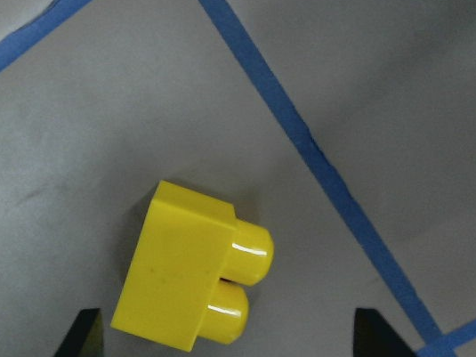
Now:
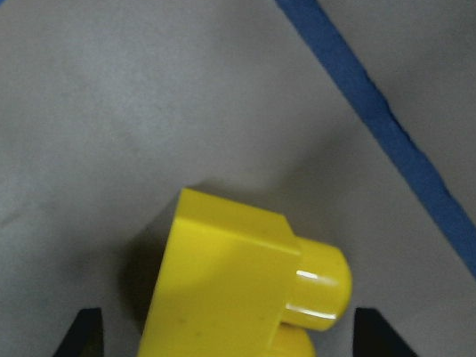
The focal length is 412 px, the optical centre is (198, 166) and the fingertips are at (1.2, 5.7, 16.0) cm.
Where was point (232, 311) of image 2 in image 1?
[187, 266]
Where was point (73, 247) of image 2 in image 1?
[78, 217]
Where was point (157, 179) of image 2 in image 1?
[143, 172]
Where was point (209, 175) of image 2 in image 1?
[181, 173]
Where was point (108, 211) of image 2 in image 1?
[105, 192]
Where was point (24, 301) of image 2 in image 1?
[38, 256]
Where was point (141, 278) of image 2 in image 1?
[127, 241]
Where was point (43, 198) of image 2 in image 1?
[58, 180]
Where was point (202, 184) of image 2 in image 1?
[175, 179]
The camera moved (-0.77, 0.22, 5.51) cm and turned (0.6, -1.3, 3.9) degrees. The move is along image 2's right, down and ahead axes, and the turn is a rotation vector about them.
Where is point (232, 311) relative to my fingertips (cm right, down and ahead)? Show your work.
In image 1: (187, 266)
Lens distortion: small
Corrected for the turn = (187, 266) rotated by (-0.6, 1.3, -3.9) degrees = (203, 271)
Shift in y = 271 − 311 = -40 px
Pixels from centre = 271 − 166 = 105 px
Depth = (focal length × move down − pixels from centre × move ahead) / shift = (412 × 0.22 − 105 × 5.51) / (-40) = (90.64 − 578.55) / (-40) = -487.91 / (-40) = 12.2 cm
Right of the camera = (x − centre x) × depth / focal length = (232 − 198) × 12.2 / 412 = 1.0 cm
Down from the camera = (y − centre y) × depth / focal length = (311 − 166) × 12.2 / 412 = 4.3 cm
Offset = (right, down, depth) − fingertips = (1.0, 4.3, 12.2) − (1.2, 5.7, 16.0) = (-0.2, -1.4, -3.8) cm
Is that point where the fingertips would close? no
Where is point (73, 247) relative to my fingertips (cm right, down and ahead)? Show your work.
In image 1: (78, 217)
Lens distortion: small
Corrected for the turn = (78, 217) rotated by (-0.6, 1.3, -3.9) degrees = (92, 229)
Shift in x = 92 − 73 = 19 px
Pixels from centre = 92 − 198 = -106 px
Depth = (focal length × move right − pixels from centre × move ahead) / shift = (412 × (-0.77) − (-106) × 5.51) / 19 = (-317.24 − (-584.06)) / 19 = 266.82 / 19 = 14.0 cm
Right of the camera = (x − centre x) × depth / focal length = (73 − 198) × 14.0 / 412 = -4.2 cm
Down from the camera = (y − centre y) × depth / focal length = (247 − 166) × 14.0 / 412 = 2.8 cm
Offset = (right, down, depth) − fingertips = (-4.2, 2.8, 14.0) − (1.2, 5.7, 16.0) = (-5.4, -2.9, -2.0) cm
Is that point where the fingertips would close? no
